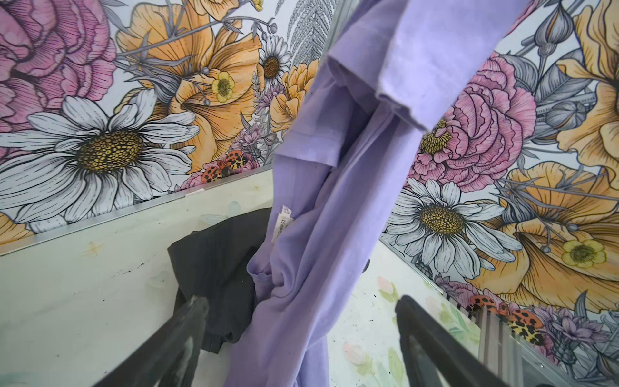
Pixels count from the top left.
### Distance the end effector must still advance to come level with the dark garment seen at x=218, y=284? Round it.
Still 6 inches.

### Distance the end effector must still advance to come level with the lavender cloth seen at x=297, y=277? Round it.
Still 3 inches.

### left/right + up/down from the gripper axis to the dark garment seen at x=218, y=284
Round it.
The gripper should go 4 inches left and 6 inches down.

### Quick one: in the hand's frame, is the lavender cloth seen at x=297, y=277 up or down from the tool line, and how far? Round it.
It's 3 inches down.

